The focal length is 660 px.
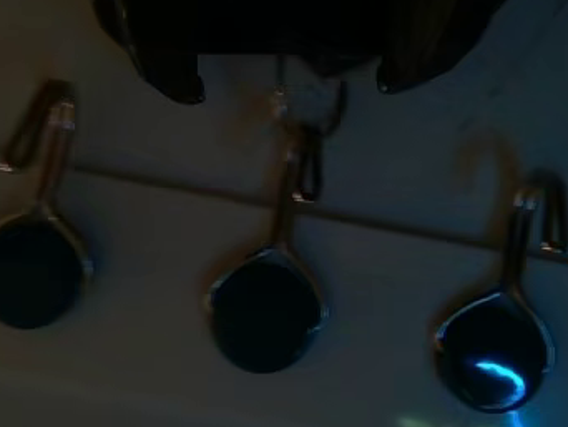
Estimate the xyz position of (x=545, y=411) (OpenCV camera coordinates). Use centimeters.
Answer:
(4.9, 3.7, 12.9)

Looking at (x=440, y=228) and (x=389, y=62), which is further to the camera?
(x=440, y=228)

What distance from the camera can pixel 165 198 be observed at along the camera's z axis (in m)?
0.117

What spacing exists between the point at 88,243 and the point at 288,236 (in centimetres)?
3.6

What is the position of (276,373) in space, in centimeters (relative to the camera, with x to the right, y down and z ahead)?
(-0.2, 3.0, 12.5)

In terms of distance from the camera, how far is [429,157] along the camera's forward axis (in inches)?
4.71

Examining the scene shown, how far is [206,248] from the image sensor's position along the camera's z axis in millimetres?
119

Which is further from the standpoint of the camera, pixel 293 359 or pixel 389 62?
pixel 293 359

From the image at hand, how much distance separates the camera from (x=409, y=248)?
12.2 cm

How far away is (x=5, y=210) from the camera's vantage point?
4.53 inches

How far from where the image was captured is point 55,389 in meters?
0.122

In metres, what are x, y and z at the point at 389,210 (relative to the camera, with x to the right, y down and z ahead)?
(0.019, -0.001, 0.121)

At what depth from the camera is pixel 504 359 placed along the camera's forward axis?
12.4cm

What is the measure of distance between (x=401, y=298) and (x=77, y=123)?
67 millimetres

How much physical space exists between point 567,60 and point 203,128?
0.216 feet

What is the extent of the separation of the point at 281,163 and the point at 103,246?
0.117ft

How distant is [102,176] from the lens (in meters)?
0.116

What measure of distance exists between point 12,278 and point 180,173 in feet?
0.116

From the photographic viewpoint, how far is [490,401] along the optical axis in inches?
4.93

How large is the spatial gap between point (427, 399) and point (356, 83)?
0.197 feet
